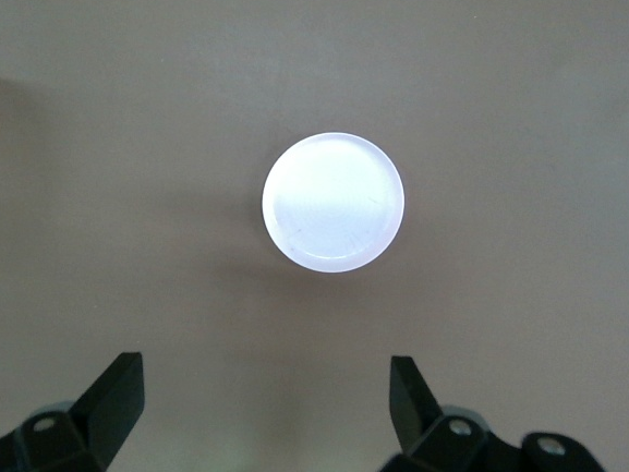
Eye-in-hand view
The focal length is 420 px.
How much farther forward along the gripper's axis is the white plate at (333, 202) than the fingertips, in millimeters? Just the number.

403

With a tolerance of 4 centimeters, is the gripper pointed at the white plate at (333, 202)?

no

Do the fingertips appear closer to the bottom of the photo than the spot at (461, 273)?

yes

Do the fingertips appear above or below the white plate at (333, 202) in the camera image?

below

